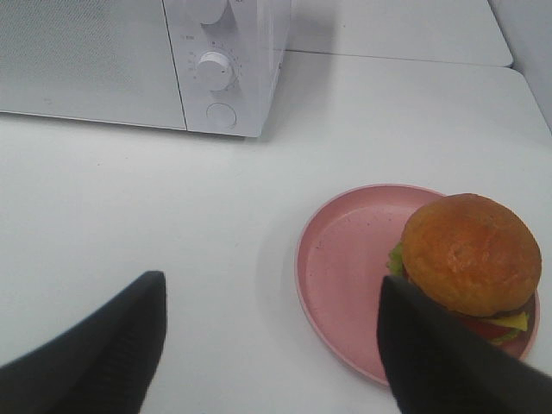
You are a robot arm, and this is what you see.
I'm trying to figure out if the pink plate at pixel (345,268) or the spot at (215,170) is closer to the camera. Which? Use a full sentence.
Between the pink plate at pixel (345,268) and the spot at (215,170), the one that comes first in depth is the pink plate at pixel (345,268).

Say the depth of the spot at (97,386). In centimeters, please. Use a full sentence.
The spot at (97,386) lies at roughly 7.6 centimeters from the camera.

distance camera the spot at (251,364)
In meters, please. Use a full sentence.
The depth of the spot at (251,364) is 0.351 meters.

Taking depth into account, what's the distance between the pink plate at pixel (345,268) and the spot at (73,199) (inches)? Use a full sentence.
Taking depth into account, the pink plate at pixel (345,268) and the spot at (73,199) are 12.2 inches apart.

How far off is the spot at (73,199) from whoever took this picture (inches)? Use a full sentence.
Along the camera's viewing axis, the spot at (73,199) is 19.2 inches out.

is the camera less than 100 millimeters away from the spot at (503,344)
yes

